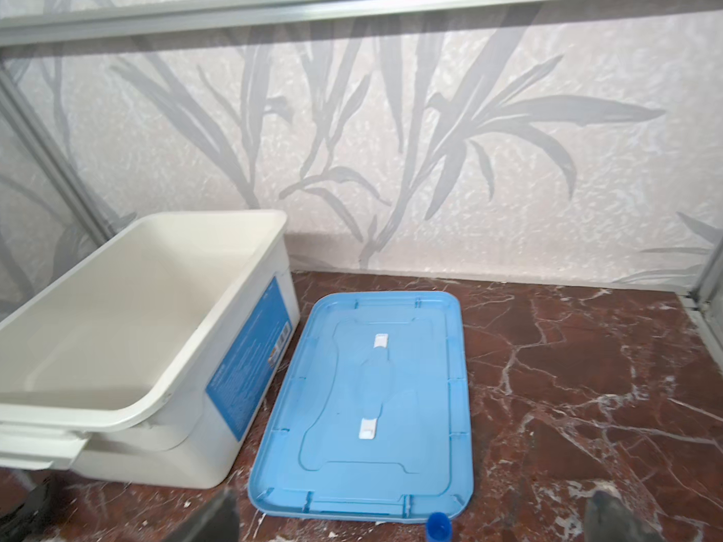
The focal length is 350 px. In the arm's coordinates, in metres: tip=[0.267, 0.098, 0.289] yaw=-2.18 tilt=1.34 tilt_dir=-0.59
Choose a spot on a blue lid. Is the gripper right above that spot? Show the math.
Blue lid: pixel (363, 453)
Going straight down, the gripper lands: below the picture
Gap right in the picture ≈ -0.073 m
Gap up in the picture ≈ 0.169 m
Picture right, in the arm's axes = (cos(yaw), sin(yaw)) = (cos(-2.18), sin(-2.18)) = (-0.572, -0.820)
Picture up, in the arm's axes = (-sin(yaw), cos(yaw)) = (0.820, -0.572)
Move = gap right × picture right + gap up × picture up = -0.073 × (-0.572, -0.820) + 0.169 × (0.820, -0.572) = (0.180, -0.037) m
Goal = tip + move = (0.267, 0.098) + (0.180, -0.037) = (0.447, 0.061) m
Distance to move = √(0.180² + (-0.037)²) = 0.184 m
Lined up (within 0.02 m)? 0.184 ≥ 0.02, so no
